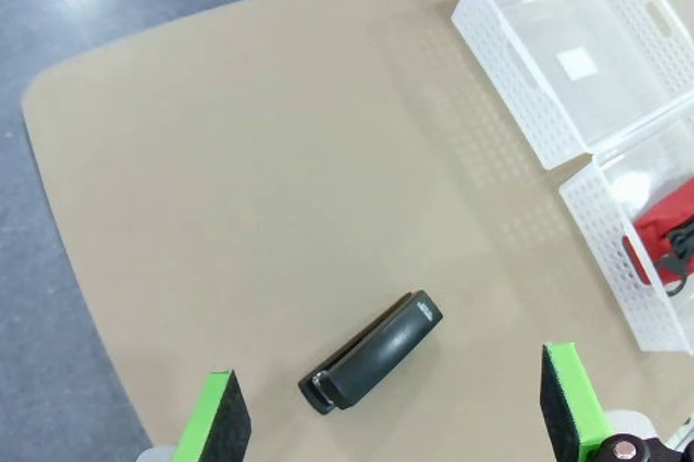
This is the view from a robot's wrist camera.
A point one quarter of the way from the pouch at <684, 226> toward the stapler at <371, 352> lies on which side of the pouch at <684, 226>, right or left?
left
Looking at the front of a transparency of this image, is the stapler at <371, 352> on the left or right of the pouch at <684, 226>?
left
